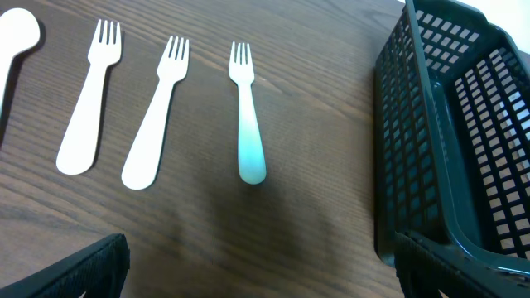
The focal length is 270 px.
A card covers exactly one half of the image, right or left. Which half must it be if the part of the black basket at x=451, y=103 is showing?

Left.

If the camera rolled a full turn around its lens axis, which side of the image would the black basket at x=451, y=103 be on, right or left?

Right.

